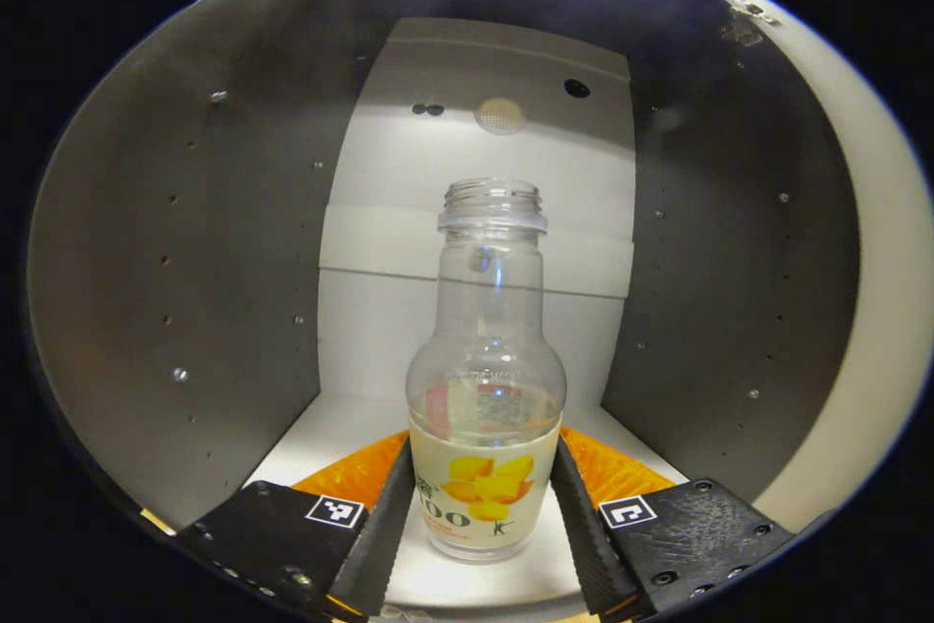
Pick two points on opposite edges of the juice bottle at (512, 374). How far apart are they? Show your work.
Physical size ≈ 5.0 cm
Edges: (414, 354), (566, 385)
Apparent size = sqrt((566 - 414)^2 + (385 - 354)^2) = 155 px
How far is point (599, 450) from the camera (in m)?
0.097
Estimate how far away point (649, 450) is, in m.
0.212
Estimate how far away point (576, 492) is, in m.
0.073
